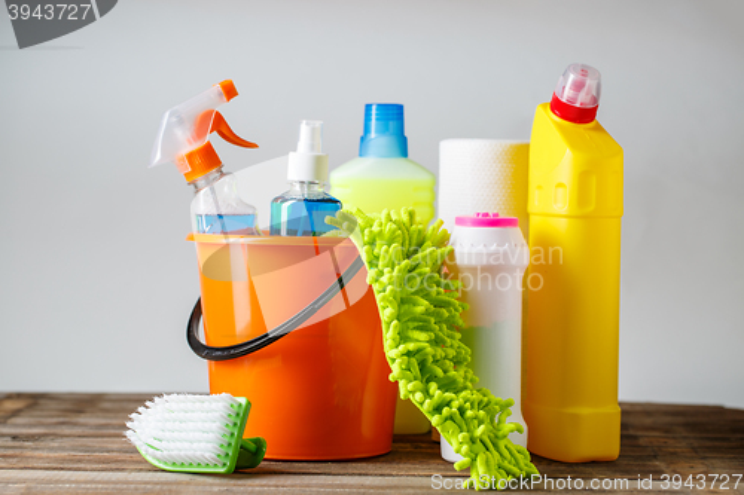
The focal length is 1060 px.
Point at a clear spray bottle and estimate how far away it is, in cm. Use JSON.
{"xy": [206, 162], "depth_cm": 78.8}
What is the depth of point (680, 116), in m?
1.039
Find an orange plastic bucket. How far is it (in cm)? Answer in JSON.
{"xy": [308, 360], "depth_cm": 77.4}
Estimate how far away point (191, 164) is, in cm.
78.8
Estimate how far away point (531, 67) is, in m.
1.041
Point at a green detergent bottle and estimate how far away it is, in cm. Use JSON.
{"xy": [387, 192], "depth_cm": 84.8}
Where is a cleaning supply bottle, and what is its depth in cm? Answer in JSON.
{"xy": [575, 275], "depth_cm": 78.3}
